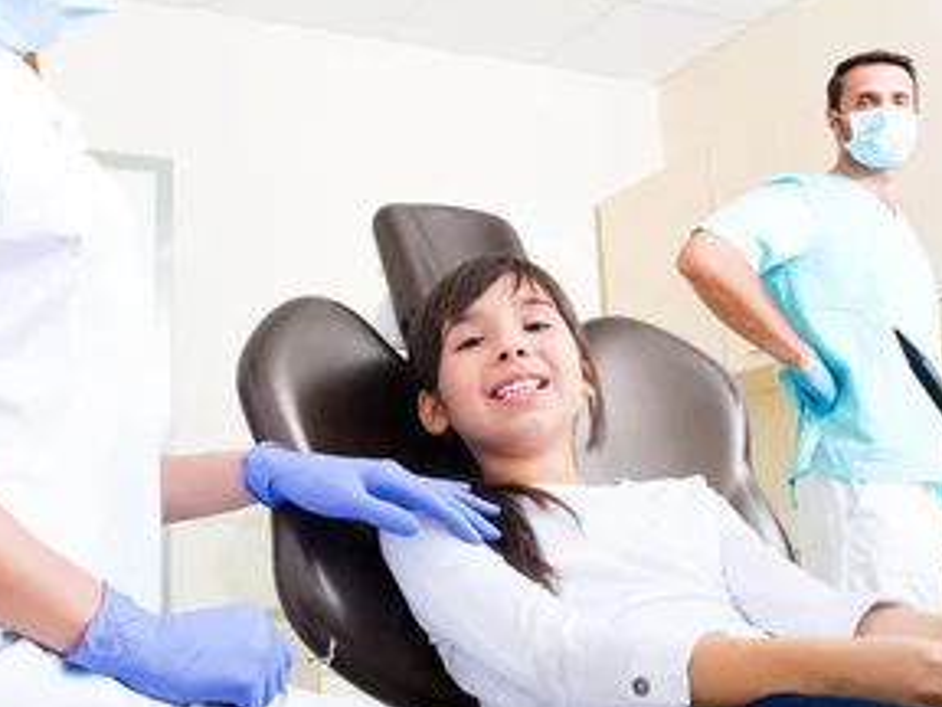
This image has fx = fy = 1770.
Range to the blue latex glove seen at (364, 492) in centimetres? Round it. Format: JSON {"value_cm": 141}
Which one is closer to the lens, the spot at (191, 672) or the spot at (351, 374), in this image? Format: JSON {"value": "spot at (191, 672)"}
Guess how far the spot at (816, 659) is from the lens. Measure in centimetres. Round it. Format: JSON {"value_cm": 125}
